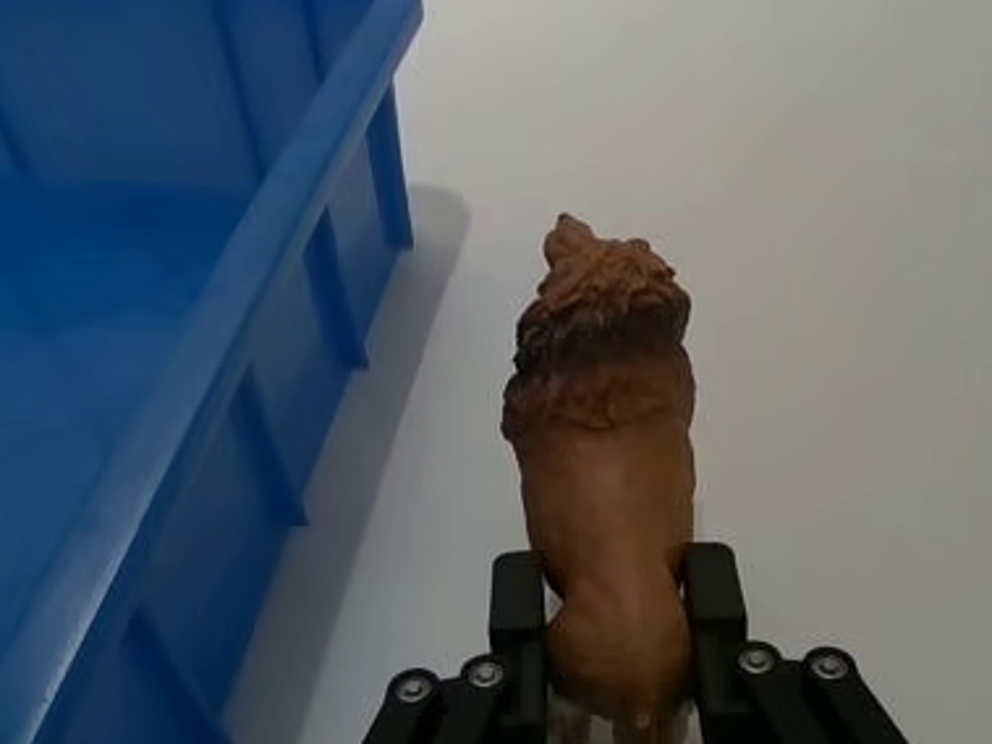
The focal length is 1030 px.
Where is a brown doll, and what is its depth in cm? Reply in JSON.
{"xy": [598, 407], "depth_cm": 17.0}
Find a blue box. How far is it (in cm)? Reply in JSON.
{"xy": [79, 200], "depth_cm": 29.9}
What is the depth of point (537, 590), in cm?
16.1
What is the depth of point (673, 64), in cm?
36.4
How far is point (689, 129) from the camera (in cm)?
33.6
